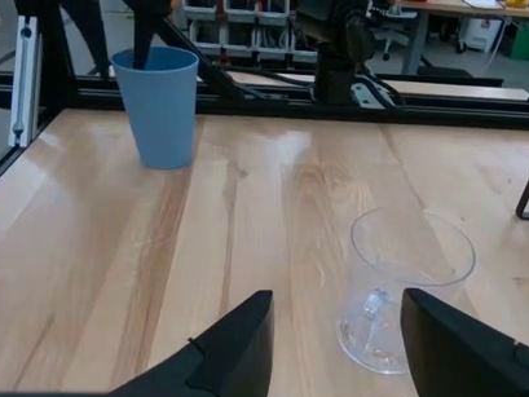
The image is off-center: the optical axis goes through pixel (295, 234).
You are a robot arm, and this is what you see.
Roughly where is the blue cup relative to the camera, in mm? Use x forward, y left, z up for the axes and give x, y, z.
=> (379, 126, 133)
